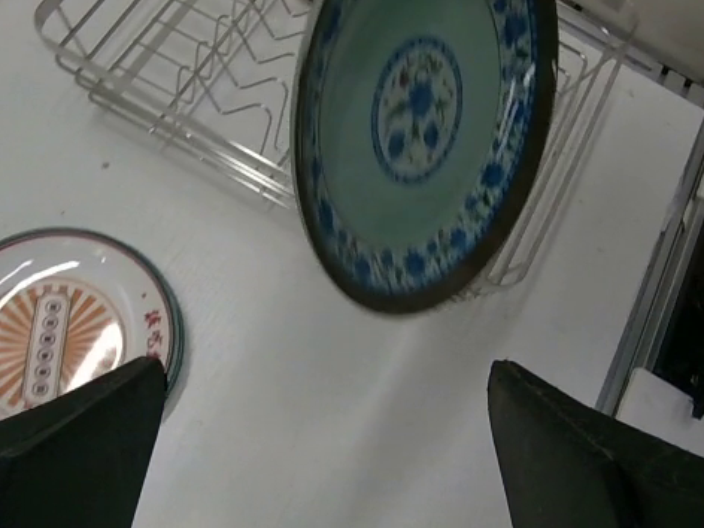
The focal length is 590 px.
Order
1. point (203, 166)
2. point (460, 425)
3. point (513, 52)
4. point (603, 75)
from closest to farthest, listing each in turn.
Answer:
point (513, 52)
point (460, 425)
point (203, 166)
point (603, 75)

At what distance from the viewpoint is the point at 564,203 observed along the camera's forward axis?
0.58 meters

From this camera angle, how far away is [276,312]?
0.49 metres

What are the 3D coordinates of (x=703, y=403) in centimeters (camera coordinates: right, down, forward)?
(31.6, 12.6, 51.9)

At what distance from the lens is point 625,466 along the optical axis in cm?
7.9

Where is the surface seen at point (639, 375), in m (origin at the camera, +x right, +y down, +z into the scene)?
(0.260, 0.101, 0.525)

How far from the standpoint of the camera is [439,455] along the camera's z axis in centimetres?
47.7

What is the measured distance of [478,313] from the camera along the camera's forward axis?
52.5 cm

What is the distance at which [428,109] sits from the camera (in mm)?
231

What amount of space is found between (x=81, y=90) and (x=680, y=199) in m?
0.59

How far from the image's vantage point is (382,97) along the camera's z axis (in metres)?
0.21

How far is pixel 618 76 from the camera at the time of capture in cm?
64.2

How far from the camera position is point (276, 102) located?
561mm

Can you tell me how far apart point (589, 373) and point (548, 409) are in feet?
1.51

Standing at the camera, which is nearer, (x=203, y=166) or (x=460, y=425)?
(x=460, y=425)

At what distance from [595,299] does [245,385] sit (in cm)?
33.2

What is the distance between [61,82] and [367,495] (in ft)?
1.47

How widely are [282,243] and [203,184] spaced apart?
88mm

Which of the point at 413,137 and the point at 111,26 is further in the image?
the point at 111,26

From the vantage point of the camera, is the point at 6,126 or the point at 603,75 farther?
the point at 603,75

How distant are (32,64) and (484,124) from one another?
0.46 meters

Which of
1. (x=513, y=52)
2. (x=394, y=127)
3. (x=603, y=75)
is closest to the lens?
(x=394, y=127)

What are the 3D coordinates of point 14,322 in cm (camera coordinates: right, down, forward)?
(-25.8, 4.5, 43.9)
